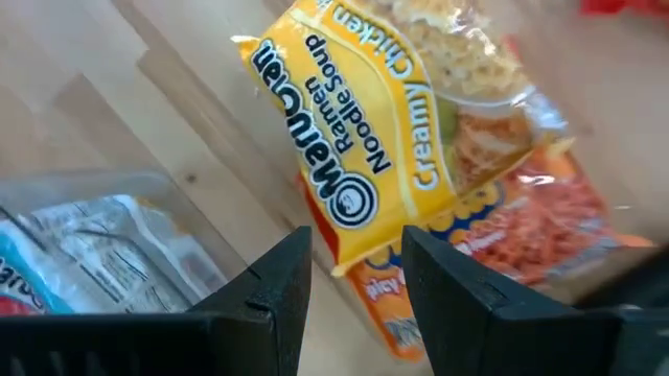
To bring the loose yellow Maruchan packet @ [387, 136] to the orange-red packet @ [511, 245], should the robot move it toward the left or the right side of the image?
Right.
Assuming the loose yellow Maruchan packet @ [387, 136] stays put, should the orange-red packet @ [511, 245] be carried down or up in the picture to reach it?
Up.
